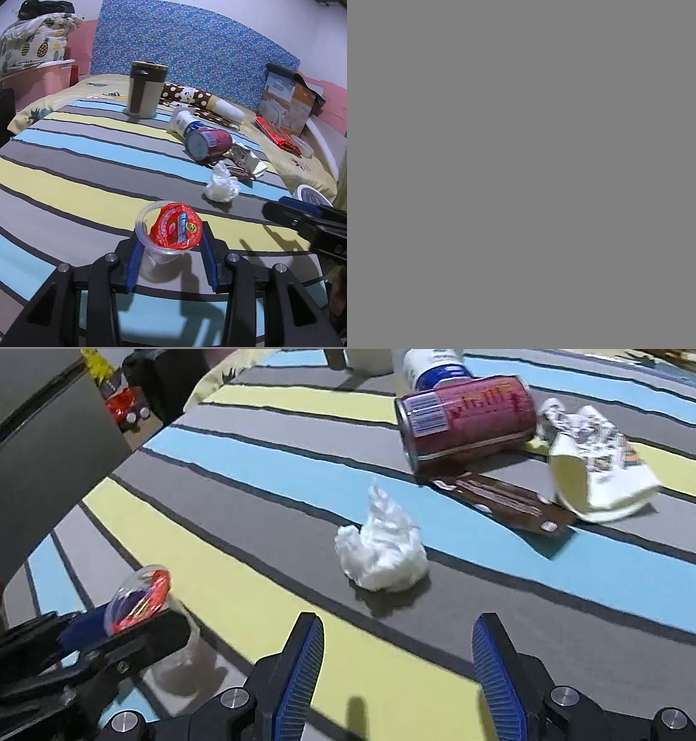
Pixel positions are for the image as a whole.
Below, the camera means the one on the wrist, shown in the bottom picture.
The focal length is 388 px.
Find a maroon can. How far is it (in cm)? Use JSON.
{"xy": [467, 420], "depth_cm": 22.3}
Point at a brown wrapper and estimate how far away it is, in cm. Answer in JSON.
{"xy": [504, 501], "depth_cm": 21.1}
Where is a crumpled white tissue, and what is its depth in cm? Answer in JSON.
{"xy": [382, 545], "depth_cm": 17.2}
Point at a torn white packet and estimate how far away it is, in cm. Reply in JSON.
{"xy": [598, 476], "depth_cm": 20.9}
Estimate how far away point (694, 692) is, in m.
0.120
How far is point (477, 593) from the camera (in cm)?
18.4
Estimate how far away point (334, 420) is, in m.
0.333
